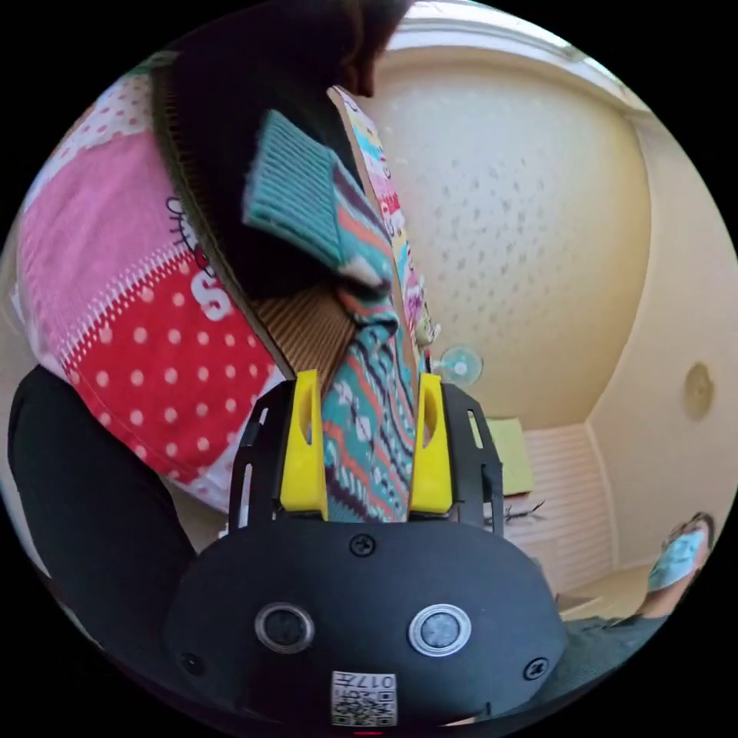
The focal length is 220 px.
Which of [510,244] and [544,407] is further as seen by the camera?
[544,407]

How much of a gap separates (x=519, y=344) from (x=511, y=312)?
346 mm

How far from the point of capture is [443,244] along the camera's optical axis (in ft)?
4.25

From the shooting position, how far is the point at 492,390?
6.820ft

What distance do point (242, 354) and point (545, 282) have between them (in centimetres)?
194.0

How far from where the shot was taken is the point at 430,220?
120.0 cm

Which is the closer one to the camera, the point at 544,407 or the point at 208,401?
the point at 208,401

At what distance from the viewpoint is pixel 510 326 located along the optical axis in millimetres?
1584

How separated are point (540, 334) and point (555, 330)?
151 mm

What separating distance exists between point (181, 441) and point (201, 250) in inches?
5.26

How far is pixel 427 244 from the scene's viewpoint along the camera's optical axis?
1321 mm

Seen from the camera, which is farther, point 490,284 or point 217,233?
point 490,284

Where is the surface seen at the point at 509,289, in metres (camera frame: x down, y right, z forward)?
(-0.669, 1.055, 1.385)

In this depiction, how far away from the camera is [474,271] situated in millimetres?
1372

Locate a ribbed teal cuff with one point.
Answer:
(292,188)

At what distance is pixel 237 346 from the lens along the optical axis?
146 mm

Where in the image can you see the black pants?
(84,477)

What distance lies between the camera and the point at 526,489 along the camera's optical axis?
1700mm

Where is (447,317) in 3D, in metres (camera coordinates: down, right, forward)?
(-0.484, 0.621, 1.681)
